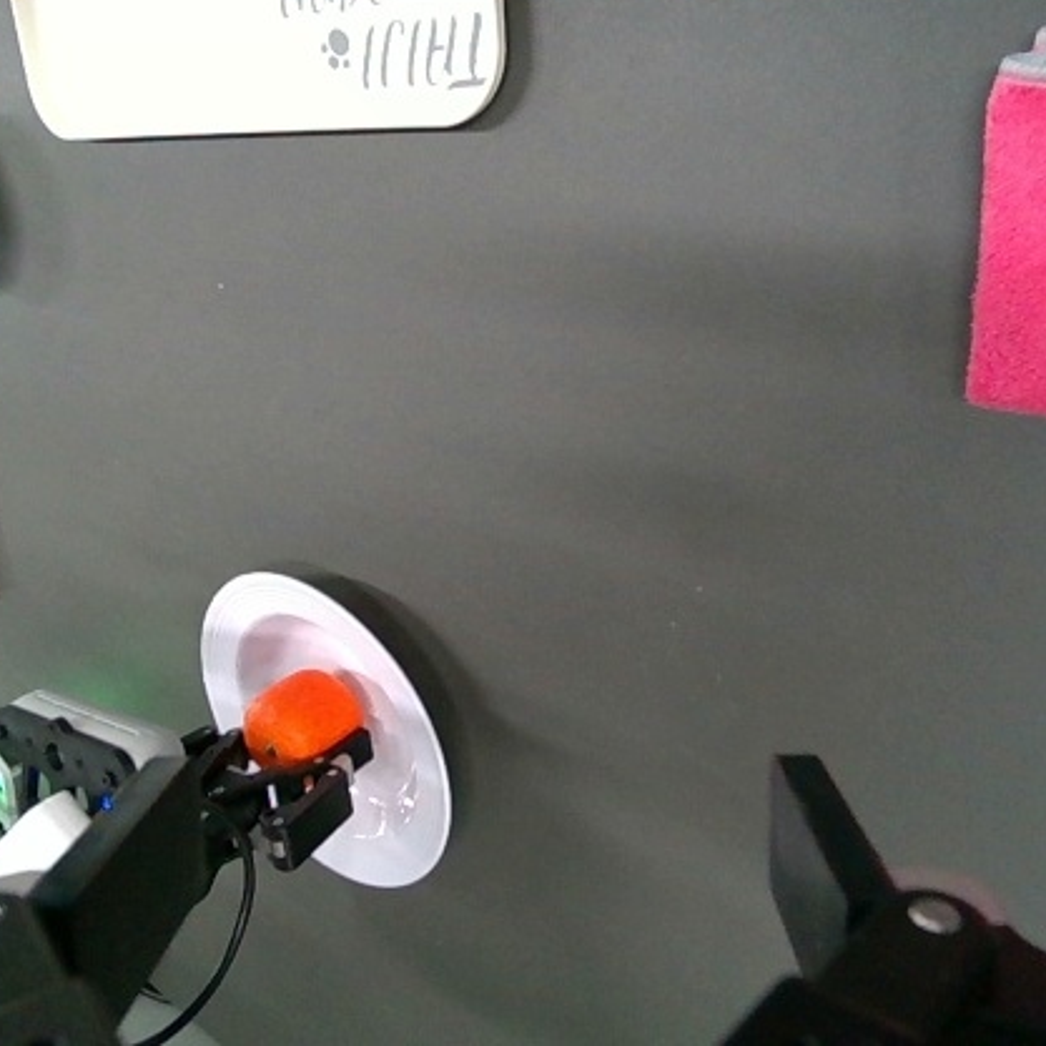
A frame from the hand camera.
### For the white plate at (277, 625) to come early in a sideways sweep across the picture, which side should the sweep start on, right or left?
Left

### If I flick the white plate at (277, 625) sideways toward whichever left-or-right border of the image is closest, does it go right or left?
Left

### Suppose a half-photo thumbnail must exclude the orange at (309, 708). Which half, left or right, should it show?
Right

